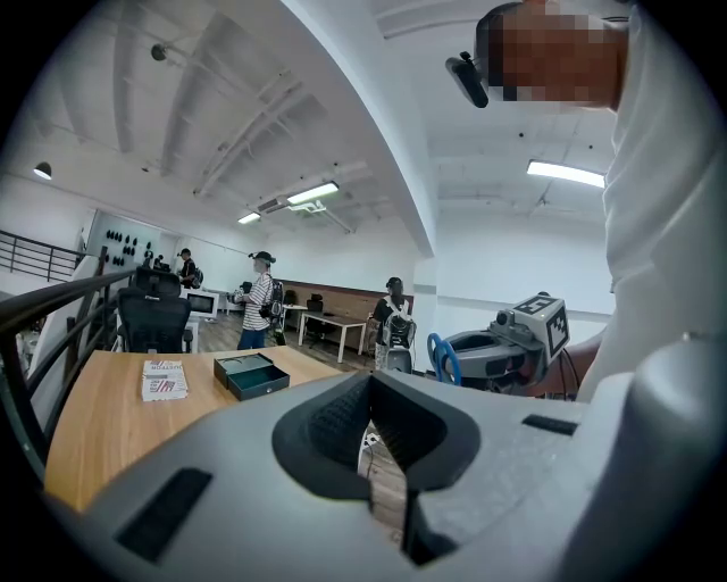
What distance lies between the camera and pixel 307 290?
4.519 meters

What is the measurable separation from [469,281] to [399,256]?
4.690 ft

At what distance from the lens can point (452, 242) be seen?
2.923 meters

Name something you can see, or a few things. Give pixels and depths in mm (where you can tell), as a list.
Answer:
- table (103, 426)
- box (252, 376): 624 mm

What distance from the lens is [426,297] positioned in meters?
2.952

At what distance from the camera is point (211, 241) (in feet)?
13.675

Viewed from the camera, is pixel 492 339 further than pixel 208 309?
No

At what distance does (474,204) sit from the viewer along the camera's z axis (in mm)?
2613

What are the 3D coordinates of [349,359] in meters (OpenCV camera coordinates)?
(-0.316, 1.380, 3.081)

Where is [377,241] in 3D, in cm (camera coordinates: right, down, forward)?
(25.4, -99.2, 368.2)

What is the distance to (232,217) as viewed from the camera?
4.562 metres

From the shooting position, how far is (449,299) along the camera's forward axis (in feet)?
9.468

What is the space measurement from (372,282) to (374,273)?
0.201 metres

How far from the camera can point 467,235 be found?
280.8cm

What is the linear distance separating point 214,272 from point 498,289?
23.728 ft

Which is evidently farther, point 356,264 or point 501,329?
point 356,264

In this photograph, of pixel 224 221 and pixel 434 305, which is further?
pixel 224 221

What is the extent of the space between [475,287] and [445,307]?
0.631 metres
